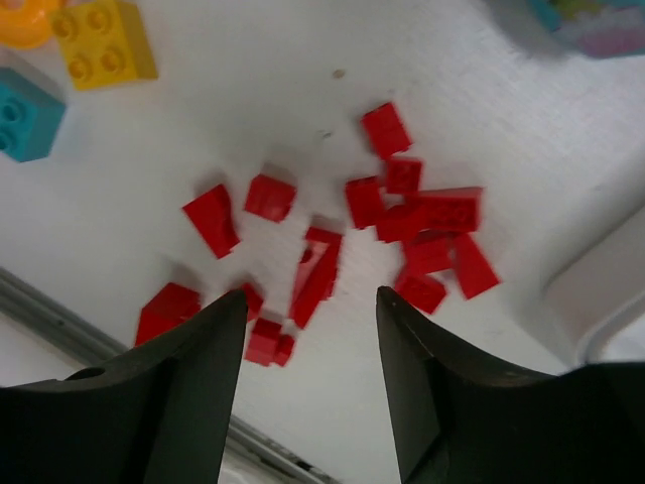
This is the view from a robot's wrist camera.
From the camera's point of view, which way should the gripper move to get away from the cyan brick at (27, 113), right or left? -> Right.
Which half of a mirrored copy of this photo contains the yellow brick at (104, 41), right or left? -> Right.
